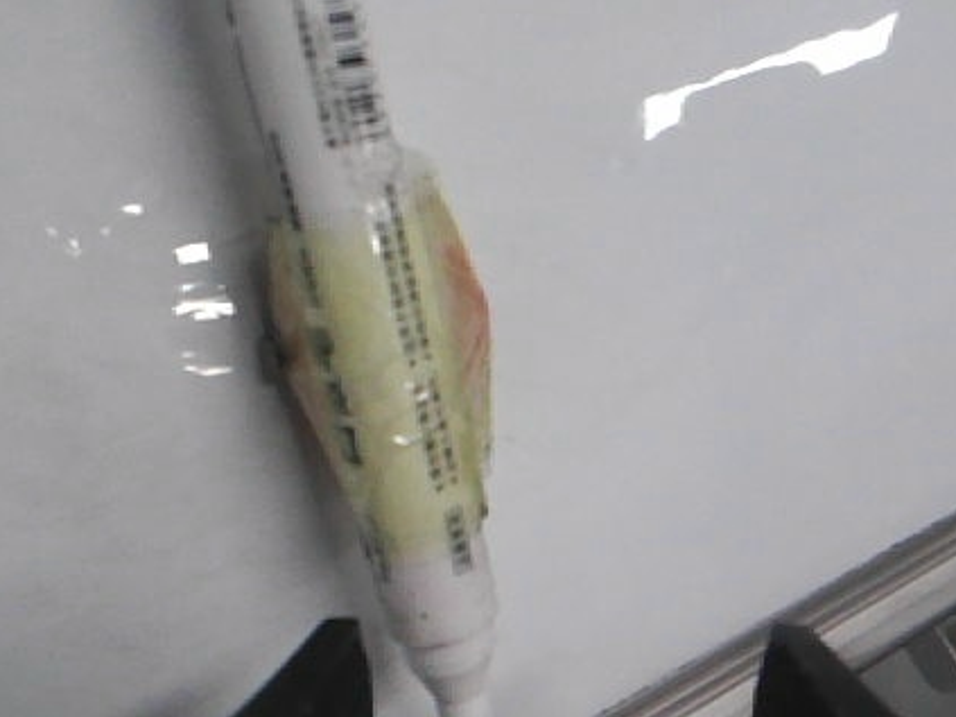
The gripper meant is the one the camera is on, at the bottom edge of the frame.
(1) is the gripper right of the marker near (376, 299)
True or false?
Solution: true
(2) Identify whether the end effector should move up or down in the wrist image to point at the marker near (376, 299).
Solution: up
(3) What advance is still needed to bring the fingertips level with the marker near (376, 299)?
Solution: 0.034 metres
